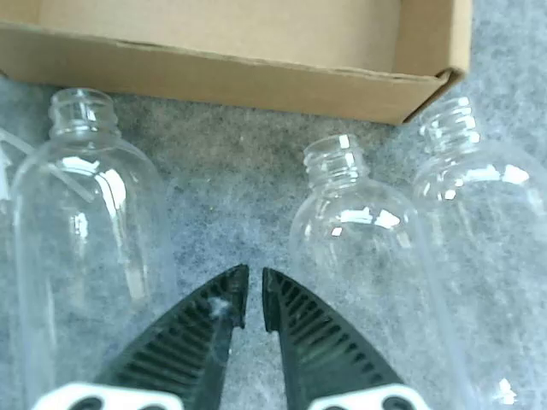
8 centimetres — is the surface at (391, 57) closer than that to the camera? No
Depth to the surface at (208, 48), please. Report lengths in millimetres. The camera is 149 millimetres from the surface at (208, 48).
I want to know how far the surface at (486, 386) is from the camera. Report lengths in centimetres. 13.5 centimetres, roughly.
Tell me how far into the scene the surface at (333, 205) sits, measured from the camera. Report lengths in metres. I'd say 0.143 metres.
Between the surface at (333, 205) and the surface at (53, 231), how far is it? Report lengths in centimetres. Estimated: 9.9 centimetres.
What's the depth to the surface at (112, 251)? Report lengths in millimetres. 135 millimetres or so.
